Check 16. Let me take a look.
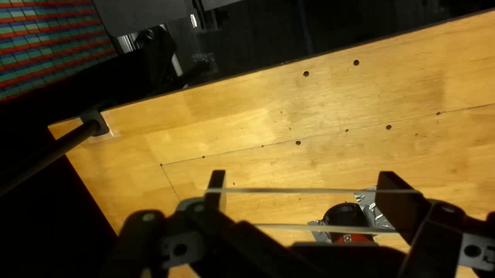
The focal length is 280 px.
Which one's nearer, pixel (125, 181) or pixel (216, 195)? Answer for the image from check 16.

pixel (216, 195)

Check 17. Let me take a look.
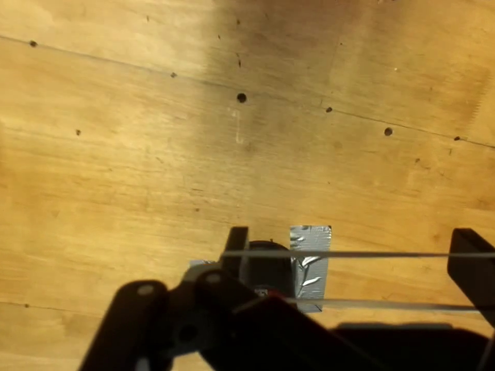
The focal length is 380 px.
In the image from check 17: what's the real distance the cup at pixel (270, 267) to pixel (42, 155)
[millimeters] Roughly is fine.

265

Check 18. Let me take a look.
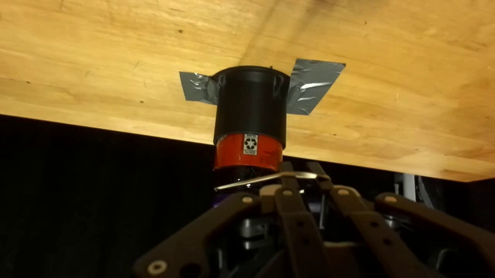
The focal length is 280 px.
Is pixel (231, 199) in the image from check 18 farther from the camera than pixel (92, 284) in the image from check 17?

Nope

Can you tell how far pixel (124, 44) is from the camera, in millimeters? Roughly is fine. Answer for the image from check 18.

263

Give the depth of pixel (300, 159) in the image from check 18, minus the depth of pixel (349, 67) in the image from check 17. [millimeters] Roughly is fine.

245

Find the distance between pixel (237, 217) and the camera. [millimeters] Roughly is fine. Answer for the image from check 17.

431

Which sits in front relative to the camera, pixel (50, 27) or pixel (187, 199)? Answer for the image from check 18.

pixel (50, 27)

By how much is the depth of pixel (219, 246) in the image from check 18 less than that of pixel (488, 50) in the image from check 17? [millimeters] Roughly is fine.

259

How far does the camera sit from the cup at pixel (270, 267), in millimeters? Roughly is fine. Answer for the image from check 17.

420

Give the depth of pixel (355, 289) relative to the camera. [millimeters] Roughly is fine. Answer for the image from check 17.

467

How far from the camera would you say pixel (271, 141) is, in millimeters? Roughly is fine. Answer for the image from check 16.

546

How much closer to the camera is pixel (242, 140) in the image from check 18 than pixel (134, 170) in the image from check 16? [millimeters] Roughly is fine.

369

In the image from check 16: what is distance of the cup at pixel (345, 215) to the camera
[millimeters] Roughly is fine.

574

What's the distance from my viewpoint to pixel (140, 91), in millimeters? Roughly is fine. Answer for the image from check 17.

381

